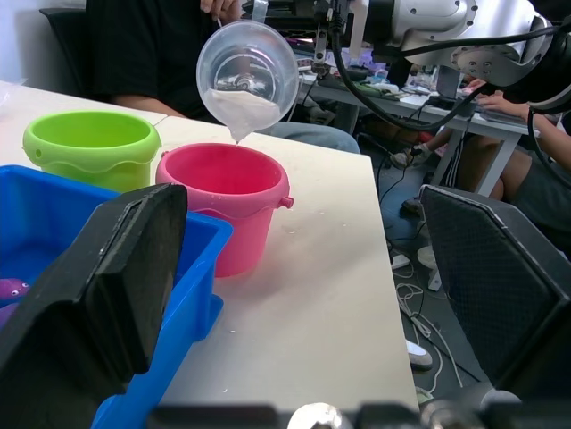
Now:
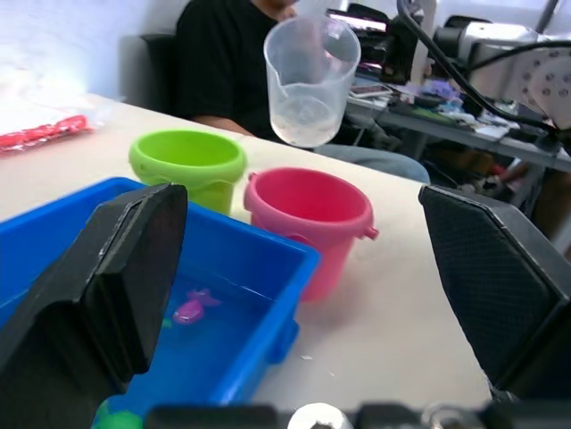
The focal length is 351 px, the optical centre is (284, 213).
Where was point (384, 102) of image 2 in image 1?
[313, 76]
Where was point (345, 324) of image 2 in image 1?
[271, 295]
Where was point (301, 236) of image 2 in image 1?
[213, 211]
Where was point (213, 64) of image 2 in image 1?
[129, 41]
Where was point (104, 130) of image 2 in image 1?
[3, 116]
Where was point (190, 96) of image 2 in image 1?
[107, 76]
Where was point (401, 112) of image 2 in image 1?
[331, 85]
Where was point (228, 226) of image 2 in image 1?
hidden
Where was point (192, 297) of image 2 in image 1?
hidden
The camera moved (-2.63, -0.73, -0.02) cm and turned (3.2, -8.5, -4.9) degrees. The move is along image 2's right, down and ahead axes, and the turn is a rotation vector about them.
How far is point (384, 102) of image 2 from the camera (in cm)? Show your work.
Match in image 1: (313, 76)
Lens distortion: small
With the camera's turn undone = (313, 76) rotated by (-3.2, 8.5, 4.9) degrees = (376, 100)
Disparity in x = 376 - 384 = -8 px, too small to triangulate
Depth ≈ 114.0 cm
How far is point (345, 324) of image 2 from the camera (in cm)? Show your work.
Match in image 1: (271, 295)
Lens distortion: small
With the camera's turn undone = (271, 295) rotated by (-3.2, 8.5, 4.9) degrees = (315, 317)
Disparity in x = 315 - 345 = -30 px
Pixels from centre = 315 - 284 = 31 px
Depth = (focal length * move right - pixels from centre * move ahead) / disparity = (351 * (-2.63) - 31 * (-0.02)) / (-30) = (-923.13 - (-0.62)) / (-30) = -922.51 / (-30) = 30.8 cm
